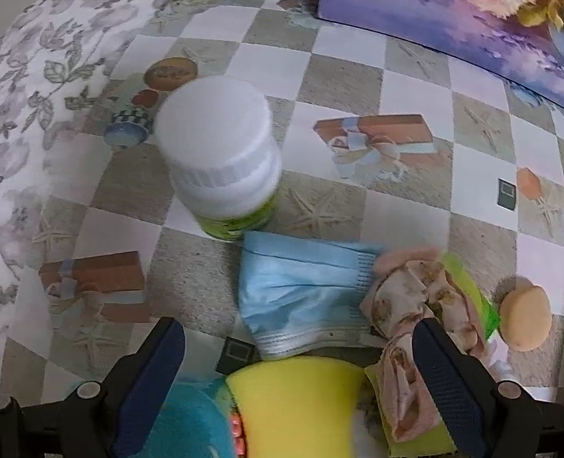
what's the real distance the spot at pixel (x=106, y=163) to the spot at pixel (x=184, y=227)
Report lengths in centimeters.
9 cm
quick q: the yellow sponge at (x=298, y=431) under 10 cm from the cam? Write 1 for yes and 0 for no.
0
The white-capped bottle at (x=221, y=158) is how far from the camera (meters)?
0.13 m
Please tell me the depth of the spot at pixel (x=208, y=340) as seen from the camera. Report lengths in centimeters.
20 cm
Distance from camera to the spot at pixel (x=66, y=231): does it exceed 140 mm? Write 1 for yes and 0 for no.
1
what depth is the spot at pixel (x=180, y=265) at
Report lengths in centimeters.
22 cm
